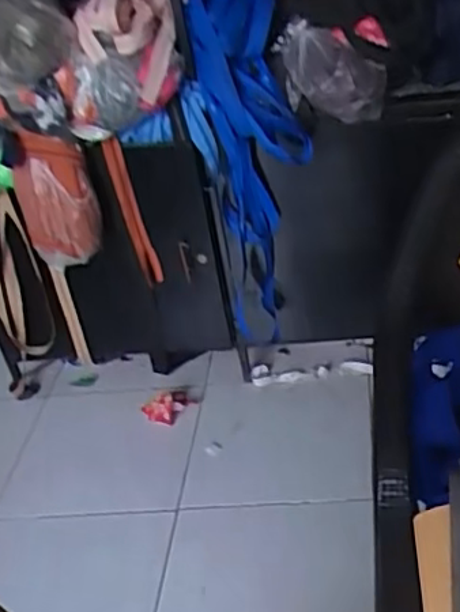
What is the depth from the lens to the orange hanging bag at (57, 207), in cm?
146.6
